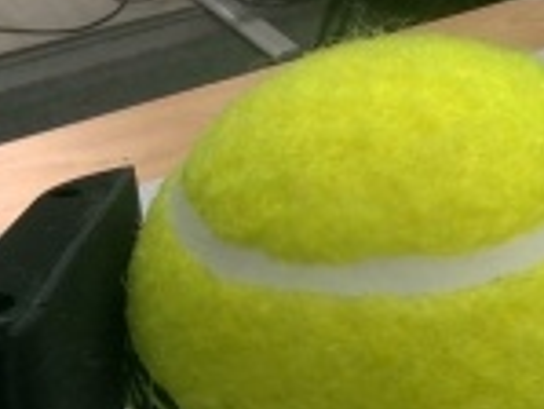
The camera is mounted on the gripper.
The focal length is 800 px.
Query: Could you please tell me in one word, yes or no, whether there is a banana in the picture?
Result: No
Query: Roughly how far is the ball seen at <421, 323> from the point at <352, 407> in the actual scene?
Result: 1.1cm
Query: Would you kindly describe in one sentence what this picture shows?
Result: A fuzzy yellow-green tennis ball with a pale curved seam is seen up close beside a black object, with a light wooden surface behind it.
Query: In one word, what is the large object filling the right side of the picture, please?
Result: Ball
Query: does the ball seen at <421, 323> exceed 5cm in distance from the camera
Result: Yes
